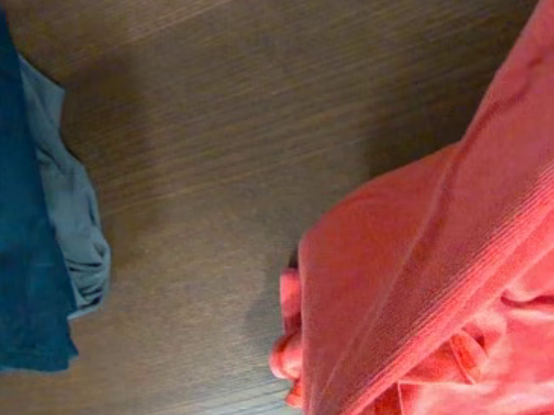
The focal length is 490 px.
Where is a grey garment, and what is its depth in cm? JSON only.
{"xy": [70, 194], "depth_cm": 31.6}
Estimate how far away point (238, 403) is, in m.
0.357
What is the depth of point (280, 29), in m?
0.299
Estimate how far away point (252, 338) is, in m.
0.344
